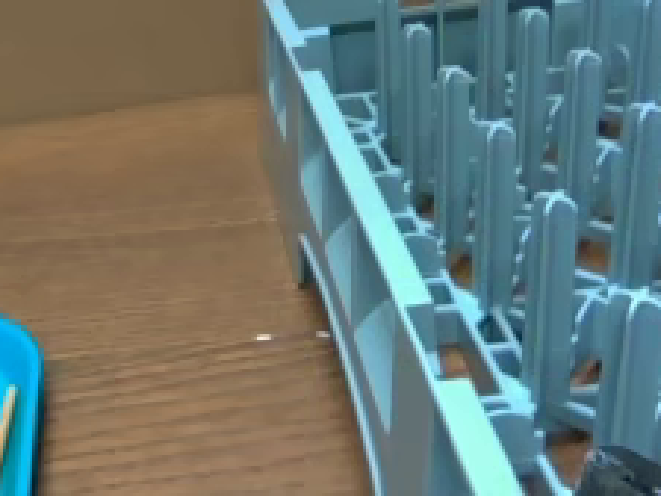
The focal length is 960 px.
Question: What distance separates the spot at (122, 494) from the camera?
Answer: About 0.339 metres.

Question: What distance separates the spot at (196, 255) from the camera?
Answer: About 0.467 metres.

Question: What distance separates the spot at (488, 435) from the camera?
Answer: About 0.211 metres.

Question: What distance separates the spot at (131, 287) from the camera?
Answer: About 0.446 metres.

